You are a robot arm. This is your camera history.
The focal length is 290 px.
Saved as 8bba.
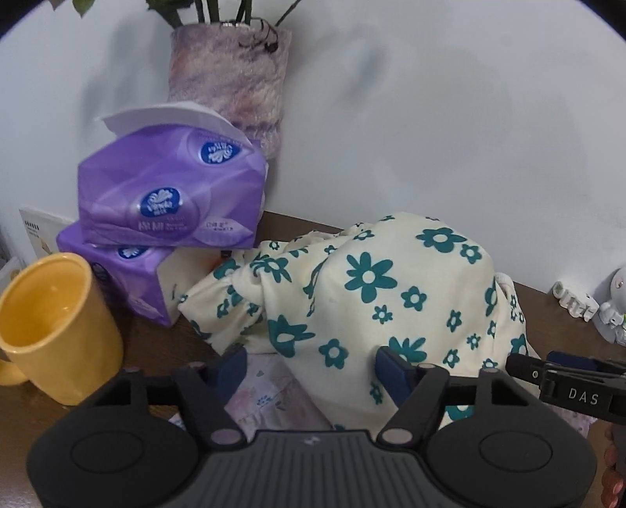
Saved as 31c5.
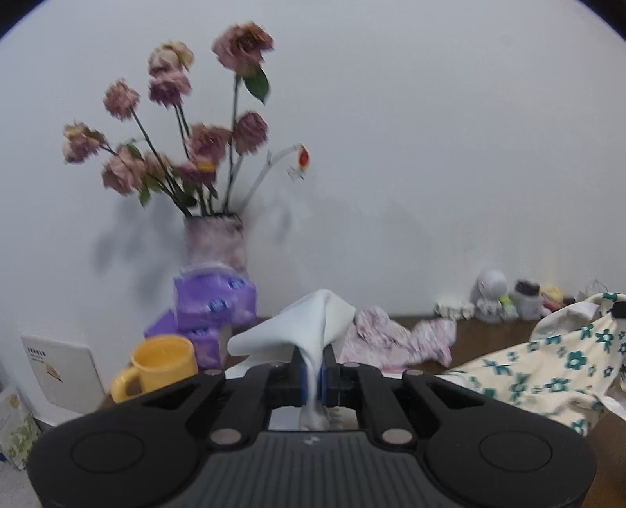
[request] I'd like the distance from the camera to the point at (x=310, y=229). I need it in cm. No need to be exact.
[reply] 64
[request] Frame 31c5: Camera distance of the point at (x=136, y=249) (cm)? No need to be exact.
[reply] 62
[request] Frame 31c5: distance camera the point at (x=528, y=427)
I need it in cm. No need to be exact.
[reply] 5
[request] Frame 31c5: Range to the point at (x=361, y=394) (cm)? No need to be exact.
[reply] 9
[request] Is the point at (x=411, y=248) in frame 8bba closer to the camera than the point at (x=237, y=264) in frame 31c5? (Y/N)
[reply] Y.
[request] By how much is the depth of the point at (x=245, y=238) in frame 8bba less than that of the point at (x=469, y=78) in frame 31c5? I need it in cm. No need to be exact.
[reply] 35
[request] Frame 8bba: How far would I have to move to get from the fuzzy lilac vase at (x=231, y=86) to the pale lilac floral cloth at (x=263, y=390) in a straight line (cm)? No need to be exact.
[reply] 24
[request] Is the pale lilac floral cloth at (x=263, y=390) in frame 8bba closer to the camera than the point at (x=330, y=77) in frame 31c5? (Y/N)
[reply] Y.
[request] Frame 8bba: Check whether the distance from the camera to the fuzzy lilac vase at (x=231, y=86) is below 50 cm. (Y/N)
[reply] Y.
